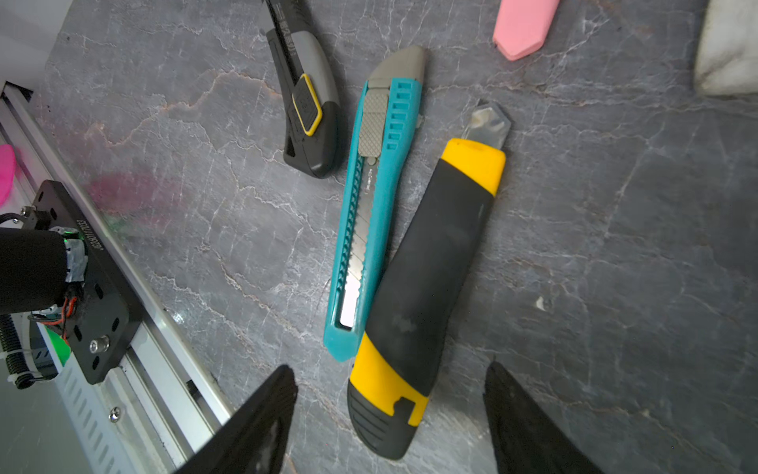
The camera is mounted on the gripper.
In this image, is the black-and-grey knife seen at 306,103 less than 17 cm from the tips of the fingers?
yep
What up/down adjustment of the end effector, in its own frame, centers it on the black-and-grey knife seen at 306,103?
8.1 cm up
